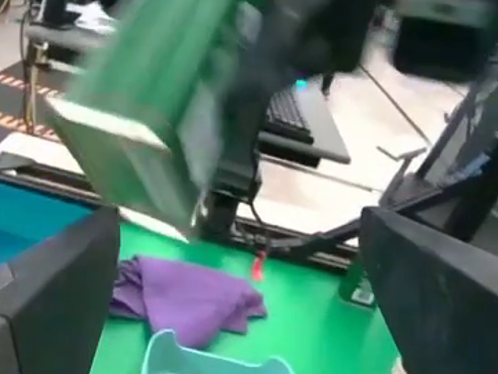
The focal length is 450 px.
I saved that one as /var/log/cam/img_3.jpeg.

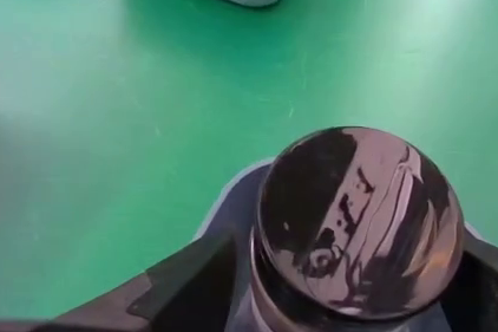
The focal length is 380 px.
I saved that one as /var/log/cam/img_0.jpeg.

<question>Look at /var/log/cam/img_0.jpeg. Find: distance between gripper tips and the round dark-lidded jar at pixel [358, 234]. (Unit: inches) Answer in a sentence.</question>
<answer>The separation between the fingertips and the round dark-lidded jar at pixel [358, 234] measures 1.4 in.</answer>
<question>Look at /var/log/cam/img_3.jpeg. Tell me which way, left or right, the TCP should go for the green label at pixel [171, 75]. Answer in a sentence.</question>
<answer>Measured against the claw, the green label at pixel [171, 75] lies left.</answer>
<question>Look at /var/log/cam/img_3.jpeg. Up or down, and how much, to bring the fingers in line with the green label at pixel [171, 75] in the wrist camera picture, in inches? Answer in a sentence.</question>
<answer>In the tool frame, the up-or-down offset from the tool line to the green label at pixel [171, 75] is 1.4 in up.</answer>
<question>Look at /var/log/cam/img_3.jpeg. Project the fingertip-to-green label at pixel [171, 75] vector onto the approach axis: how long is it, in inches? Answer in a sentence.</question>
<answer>The approach-axis offset between the TCP and the green label at pixel [171, 75] is 0.3 in.</answer>
